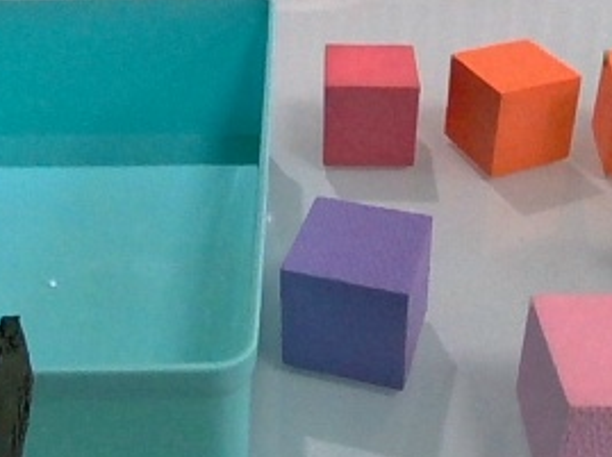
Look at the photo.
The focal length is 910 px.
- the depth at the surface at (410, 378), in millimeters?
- 443 mm
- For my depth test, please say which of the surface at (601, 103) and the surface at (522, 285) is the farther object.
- the surface at (601, 103)
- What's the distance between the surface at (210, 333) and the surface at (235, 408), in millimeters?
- 145 mm
